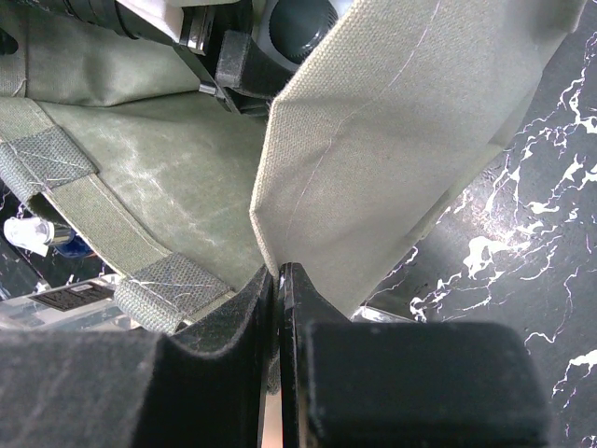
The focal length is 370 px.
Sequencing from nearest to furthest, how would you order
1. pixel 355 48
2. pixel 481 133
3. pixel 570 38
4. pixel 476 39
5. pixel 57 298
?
pixel 355 48 → pixel 476 39 → pixel 481 133 → pixel 570 38 → pixel 57 298

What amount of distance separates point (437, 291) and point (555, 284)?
0.325 ft

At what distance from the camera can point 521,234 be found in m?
0.324

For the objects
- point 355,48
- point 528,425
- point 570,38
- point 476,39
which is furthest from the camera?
point 570,38

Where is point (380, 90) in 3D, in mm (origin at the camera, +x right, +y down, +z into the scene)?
(25, -43, 114)

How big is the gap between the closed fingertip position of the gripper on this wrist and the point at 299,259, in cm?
1.0

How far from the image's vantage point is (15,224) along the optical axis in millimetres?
276

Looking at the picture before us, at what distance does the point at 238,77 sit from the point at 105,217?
3.59 inches

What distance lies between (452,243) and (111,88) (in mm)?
305

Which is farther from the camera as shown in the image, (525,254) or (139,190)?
(525,254)

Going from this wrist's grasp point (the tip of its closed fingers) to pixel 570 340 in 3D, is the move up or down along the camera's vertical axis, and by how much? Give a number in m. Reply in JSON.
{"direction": "down", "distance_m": 0.082}

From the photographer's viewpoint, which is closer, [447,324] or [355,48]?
[447,324]

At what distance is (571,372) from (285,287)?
0.338 m

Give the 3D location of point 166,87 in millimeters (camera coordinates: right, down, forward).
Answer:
(-92, -98, 254)

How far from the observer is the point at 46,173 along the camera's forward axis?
0.179 m

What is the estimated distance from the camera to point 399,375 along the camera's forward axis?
3.1cm

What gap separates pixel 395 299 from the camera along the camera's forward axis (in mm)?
365

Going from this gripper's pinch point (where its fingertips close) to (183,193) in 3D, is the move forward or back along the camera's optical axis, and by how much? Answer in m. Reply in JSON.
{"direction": "forward", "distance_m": 0.057}

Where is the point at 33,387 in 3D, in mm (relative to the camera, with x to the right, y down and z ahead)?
(-22, 13, 30)

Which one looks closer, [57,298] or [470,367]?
[470,367]

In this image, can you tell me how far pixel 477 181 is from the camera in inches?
13.05

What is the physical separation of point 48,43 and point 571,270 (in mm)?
419

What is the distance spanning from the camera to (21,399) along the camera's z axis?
0.029m

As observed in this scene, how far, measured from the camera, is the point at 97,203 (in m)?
0.179

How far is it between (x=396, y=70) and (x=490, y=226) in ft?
0.878

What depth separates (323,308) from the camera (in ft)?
0.308

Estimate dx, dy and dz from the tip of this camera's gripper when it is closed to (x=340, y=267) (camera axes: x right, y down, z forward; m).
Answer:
(0.028, 0.003, 0.028)
